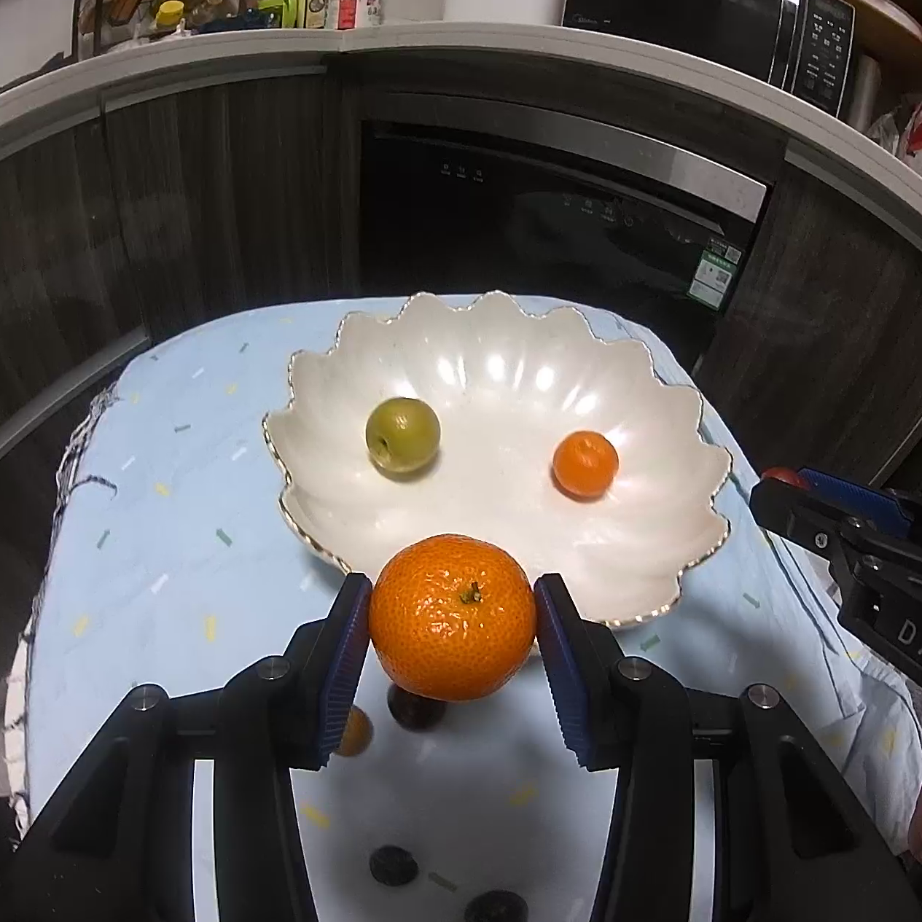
Operator: Please work out how wide the green fruit is. No need to be exact. Tell me briefly.
Robot: roughly 5 centimeters
Operator: How far is the white scalloped bowl @ column 508, row 380 away from the green fruit @ column 403, row 433? No need to be exact. Tell me briefly.
Robot: About 12 centimeters.
Operator: closest to cam between the small orange @ column 451, row 607 and the green fruit? Tell me briefly.
Robot: The small orange, it seems.
